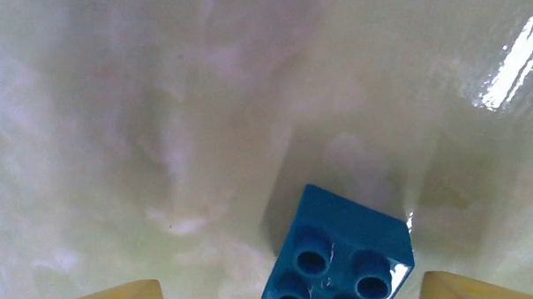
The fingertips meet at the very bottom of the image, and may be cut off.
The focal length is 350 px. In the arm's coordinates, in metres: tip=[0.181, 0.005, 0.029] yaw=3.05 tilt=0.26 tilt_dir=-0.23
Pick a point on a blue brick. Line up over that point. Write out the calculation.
Blue brick: pixel (344, 263)
Spot straight below the gripper: (291, 292)
Offset right in the image ≈ 0.014 m
Offset up in the image ≈ 0.008 m
Image right, in the arm's axes = (cos(yaw), sin(yaw)) = (cos(3.05), sin(3.05)) = (-0.996, 0.091)
Image up, in the arm's axes = (-sin(yaw), cos(yaw)) = (-0.091, -0.996)
Move = offset right · image right + offset up · image up = 0.014 · (-0.996, 0.091) + 0.008 · (-0.091, -0.996) = (-0.015, -0.007) m
Target = tip + move = (0.181, 0.005) + (-0.015, -0.007) = (0.166, -0.002) m
Distance to move = √((-0.015)² + (-0.007)²) = 0.017 m
Lined up before the move (within 0.02 m)? 0.017 < 0.02, so yes
